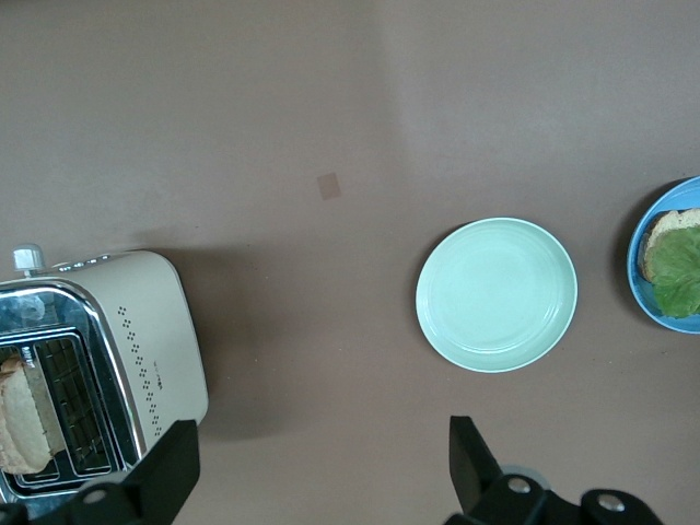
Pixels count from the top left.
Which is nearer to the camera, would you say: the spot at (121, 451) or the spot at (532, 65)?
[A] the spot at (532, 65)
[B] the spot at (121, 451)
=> B
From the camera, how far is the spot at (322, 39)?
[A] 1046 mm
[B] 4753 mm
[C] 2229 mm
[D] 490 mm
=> D
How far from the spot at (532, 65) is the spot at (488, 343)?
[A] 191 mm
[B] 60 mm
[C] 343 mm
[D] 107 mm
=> C
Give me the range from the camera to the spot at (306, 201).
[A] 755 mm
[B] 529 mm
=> B
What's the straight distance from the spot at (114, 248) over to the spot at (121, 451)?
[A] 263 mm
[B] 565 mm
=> A
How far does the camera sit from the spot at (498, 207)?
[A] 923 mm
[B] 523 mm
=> B
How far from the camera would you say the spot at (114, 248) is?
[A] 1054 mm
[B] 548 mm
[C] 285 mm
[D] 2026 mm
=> B
